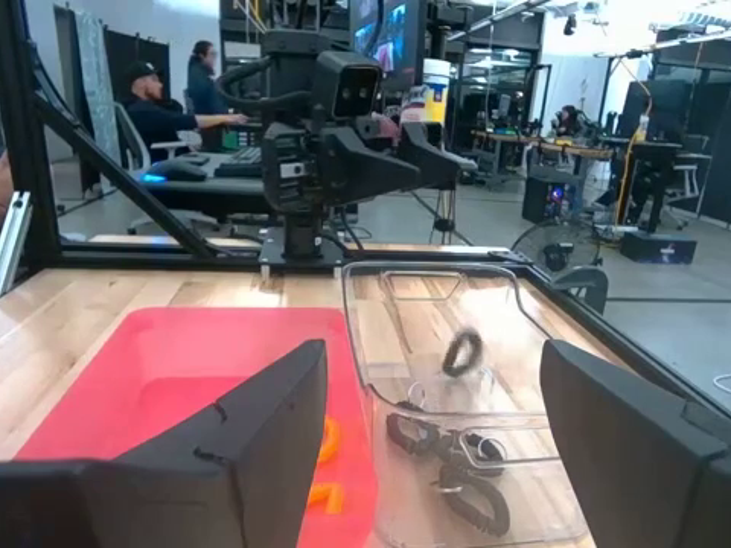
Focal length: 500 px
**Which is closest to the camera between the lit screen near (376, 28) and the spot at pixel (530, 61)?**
The lit screen near (376, 28).

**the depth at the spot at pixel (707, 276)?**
About 357 centimetres.

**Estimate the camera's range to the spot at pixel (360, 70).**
About 39 centimetres.

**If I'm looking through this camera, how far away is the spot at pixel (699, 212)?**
About 477 centimetres.

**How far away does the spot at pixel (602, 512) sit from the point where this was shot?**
About 8 centimetres.

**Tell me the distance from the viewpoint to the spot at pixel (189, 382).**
About 45 centimetres.

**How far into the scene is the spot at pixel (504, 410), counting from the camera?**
About 44 centimetres.

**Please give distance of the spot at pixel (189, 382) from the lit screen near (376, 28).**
About 101 centimetres.

